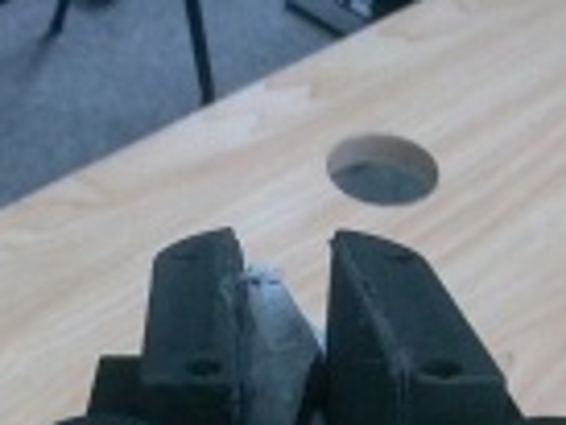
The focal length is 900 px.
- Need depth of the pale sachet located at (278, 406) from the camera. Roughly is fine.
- 0.10 m
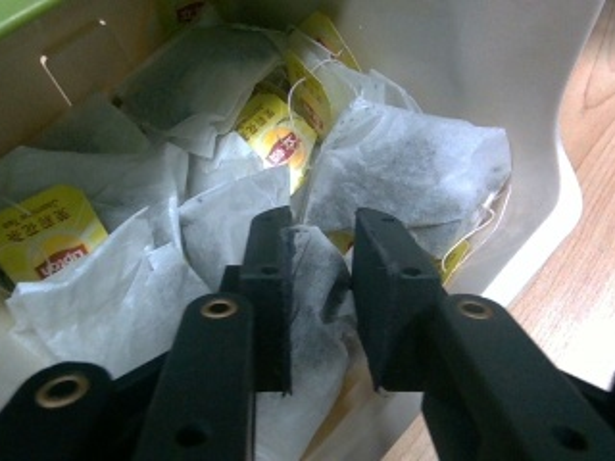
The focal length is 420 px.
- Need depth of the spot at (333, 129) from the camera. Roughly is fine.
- 0.12 m
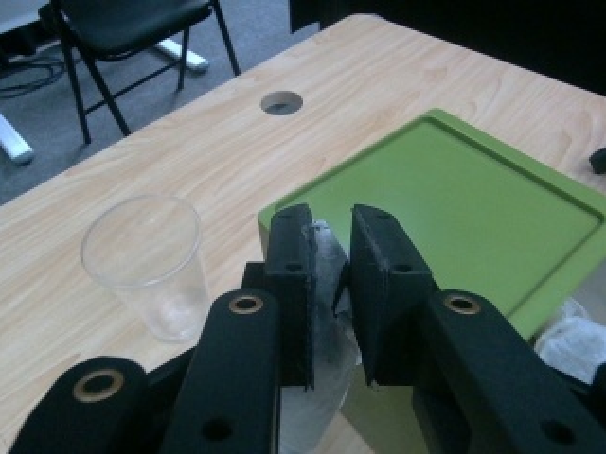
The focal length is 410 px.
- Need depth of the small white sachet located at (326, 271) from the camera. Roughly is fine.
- 0.11 m
